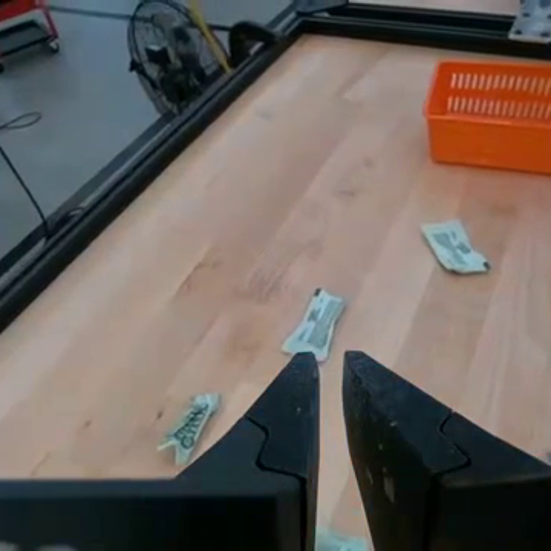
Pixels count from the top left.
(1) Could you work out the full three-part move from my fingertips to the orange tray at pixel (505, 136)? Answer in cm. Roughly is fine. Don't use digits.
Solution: Right: nineteen centimetres, up: two centimetres, forward: thirty-six centimetres.
